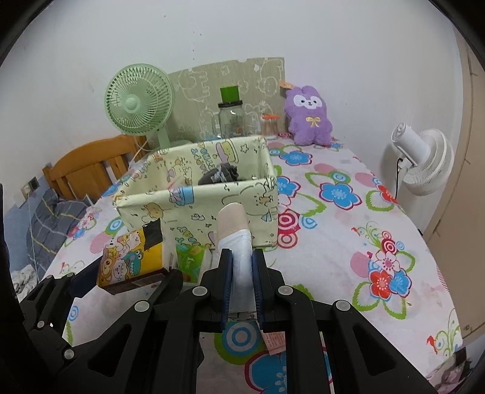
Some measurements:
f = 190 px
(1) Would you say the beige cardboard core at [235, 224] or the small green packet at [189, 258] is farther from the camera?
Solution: The small green packet.
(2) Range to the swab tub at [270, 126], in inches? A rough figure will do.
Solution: 21 in.
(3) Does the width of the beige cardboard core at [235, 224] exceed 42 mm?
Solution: Nope.
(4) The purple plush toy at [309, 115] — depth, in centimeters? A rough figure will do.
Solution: 47 cm.
